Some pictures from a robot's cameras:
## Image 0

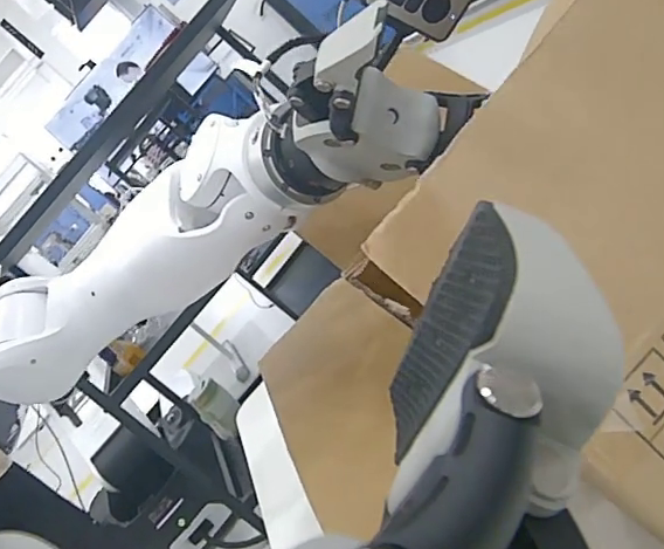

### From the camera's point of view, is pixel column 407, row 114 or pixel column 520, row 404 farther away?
Checking pixel column 520, row 404 against pixel column 407, row 114, the farther from the camera turns out to be pixel column 407, row 114.

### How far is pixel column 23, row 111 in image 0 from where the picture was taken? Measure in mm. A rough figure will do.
The camera sees pixel column 23, row 111 in image 0 at a depth of 5087 mm.

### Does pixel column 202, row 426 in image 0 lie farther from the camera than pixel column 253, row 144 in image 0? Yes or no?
Yes.

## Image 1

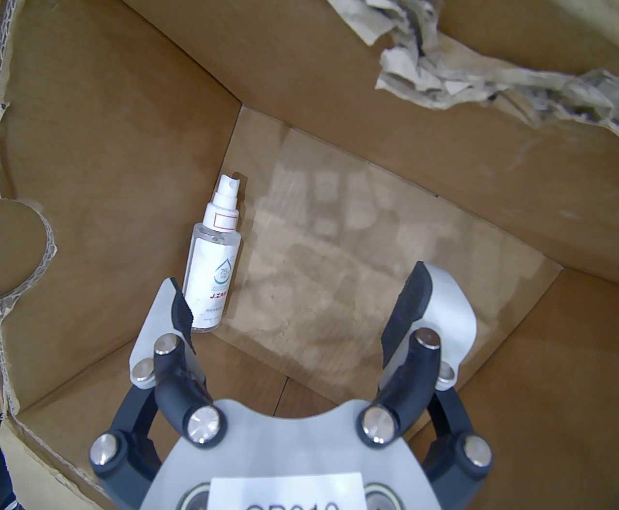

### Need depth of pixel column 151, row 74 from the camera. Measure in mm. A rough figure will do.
Relative to the camera, pixel column 151, row 74 sits at a depth of 108 mm.

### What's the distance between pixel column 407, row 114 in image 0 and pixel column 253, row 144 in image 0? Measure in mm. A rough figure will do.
The estimated distance from pixel column 253, row 144 in image 0 to pixel column 407, row 114 in image 0 is 118 mm.

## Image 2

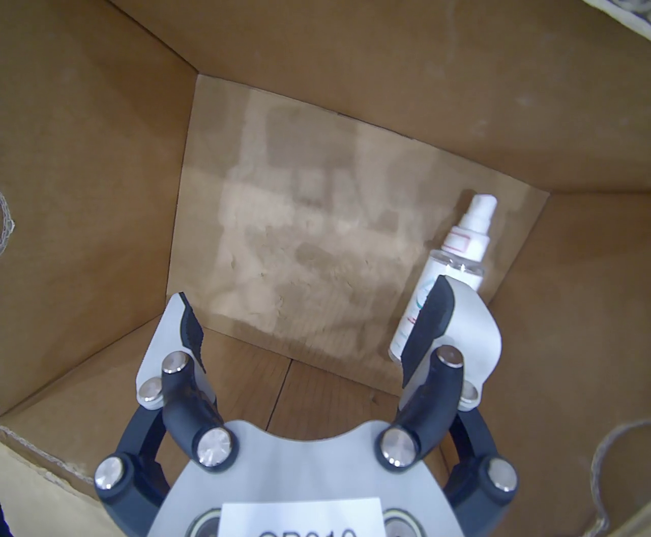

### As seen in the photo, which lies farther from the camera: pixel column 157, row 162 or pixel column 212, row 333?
Given pixel column 157, row 162 and pixel column 212, row 333, the farther one from the lens is pixel column 212, row 333.

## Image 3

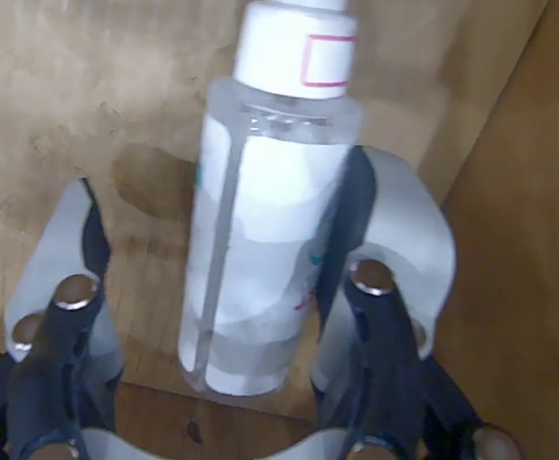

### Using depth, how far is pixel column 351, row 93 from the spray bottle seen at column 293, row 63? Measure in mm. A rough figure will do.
Between pixel column 351, row 93 and the spray bottle seen at column 293, row 63, the distance is 43 mm.

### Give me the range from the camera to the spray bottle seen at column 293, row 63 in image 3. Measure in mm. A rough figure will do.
Relative to the camera, the spray bottle seen at column 293, row 63 in image 3 sits at a depth of 87 mm.

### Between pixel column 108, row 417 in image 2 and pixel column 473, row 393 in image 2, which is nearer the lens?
Of the two, pixel column 473, row 393 in image 2 and pixel column 108, row 417 in image 2, the one nearest the camera is pixel column 473, row 393 in image 2.

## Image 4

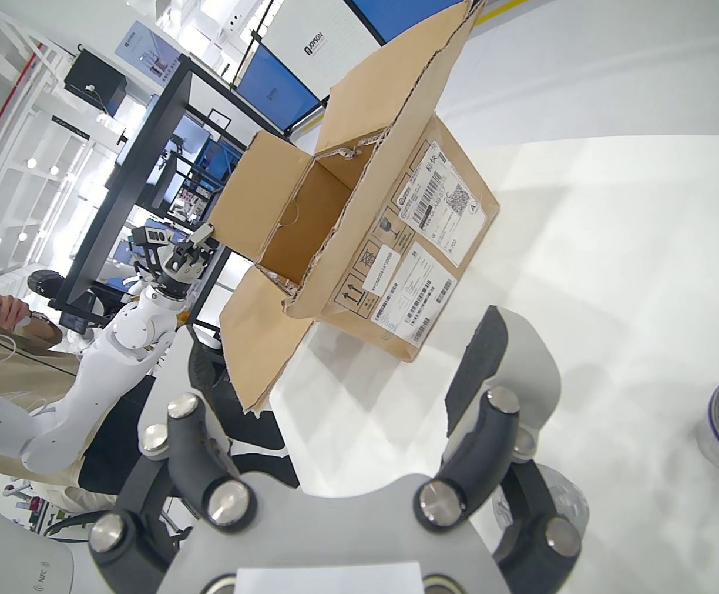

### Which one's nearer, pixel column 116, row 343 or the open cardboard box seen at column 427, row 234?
Of pixel column 116, row 343 and the open cardboard box seen at column 427, row 234, nearest the camera position is the open cardboard box seen at column 427, row 234.

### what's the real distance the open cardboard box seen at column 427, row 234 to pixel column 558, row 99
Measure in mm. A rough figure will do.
A string stretched from the open cardboard box seen at column 427, row 234 to pixel column 558, row 99 would measure 1362 mm.

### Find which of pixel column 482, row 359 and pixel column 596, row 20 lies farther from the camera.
Comparing pixel column 596, row 20 and pixel column 482, row 359, the more distant object is pixel column 596, row 20.

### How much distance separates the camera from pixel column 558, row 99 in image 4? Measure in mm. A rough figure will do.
Pixel column 558, row 99 in image 4 sits 1143 mm from the camera.

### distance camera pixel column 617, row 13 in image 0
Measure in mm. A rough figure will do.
From the look of it, pixel column 617, row 13 in image 0 is 284 mm from the camera.

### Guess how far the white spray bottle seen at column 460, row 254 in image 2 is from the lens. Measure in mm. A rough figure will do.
Seen from the camera, the white spray bottle seen at column 460, row 254 in image 2 lies at a depth of 166 mm.

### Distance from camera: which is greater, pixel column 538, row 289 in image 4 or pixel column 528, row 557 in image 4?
Given pixel column 538, row 289 in image 4 and pixel column 528, row 557 in image 4, the farther one from the lens is pixel column 538, row 289 in image 4.

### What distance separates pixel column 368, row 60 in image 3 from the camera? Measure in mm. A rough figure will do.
Pixel column 368, row 60 in image 3 has a depth from the camera of 121 mm.

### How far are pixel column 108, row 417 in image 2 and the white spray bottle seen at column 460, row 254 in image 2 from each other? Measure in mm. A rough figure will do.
The straight-line distance between pixel column 108, row 417 in image 2 and the white spray bottle seen at column 460, row 254 in image 2 is 246 mm.

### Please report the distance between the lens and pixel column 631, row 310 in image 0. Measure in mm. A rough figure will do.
Pixel column 631, row 310 in image 0 has a depth from the camera of 307 mm.

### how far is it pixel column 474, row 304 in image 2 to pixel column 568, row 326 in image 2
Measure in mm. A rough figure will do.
The estimated distance from pixel column 568, row 326 in image 2 to pixel column 474, row 304 in image 2 is 96 mm.

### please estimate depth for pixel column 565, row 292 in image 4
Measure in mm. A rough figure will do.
The distance from the camera to pixel column 565, row 292 in image 4 is 273 mm.

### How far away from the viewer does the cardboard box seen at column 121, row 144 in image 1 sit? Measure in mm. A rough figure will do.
Relative to the camera, the cardboard box seen at column 121, row 144 in image 1 sits at a depth of 113 mm.

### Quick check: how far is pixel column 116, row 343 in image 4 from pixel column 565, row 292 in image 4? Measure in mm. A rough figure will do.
The segment joining pixel column 116, row 343 in image 4 and pixel column 565, row 292 in image 4 has a length of 730 mm.

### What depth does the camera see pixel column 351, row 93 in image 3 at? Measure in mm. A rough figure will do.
Pixel column 351, row 93 in image 3 sits 126 mm from the camera.

